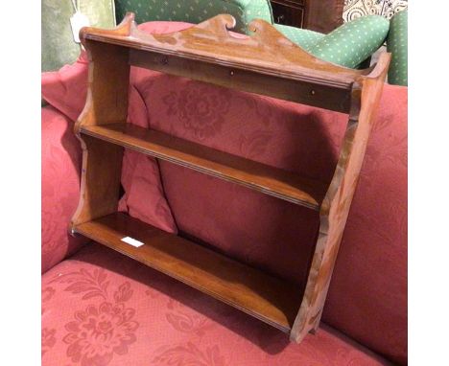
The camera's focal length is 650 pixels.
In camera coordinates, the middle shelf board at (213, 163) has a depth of 51.9 inches.
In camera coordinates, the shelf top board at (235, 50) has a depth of 49.3 inches.
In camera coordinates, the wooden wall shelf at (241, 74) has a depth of 52.2 inches.
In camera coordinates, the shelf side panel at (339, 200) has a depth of 45.8 inches.
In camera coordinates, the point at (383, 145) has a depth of 48.2 inches.
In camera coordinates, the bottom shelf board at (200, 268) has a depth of 55.1 inches.
